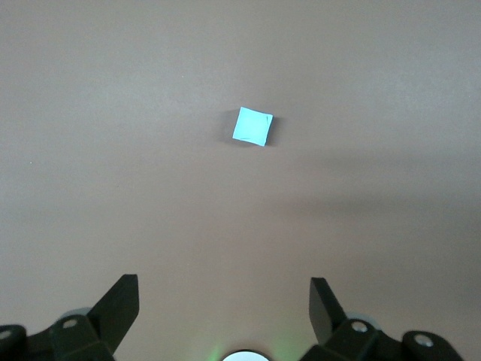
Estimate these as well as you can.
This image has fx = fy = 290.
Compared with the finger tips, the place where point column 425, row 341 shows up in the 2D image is lower.
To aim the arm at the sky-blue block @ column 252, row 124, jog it 1.1 inches right and 5.4 inches up.
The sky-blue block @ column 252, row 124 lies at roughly 21.2 inches from the camera.
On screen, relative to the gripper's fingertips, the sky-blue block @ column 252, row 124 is higher.
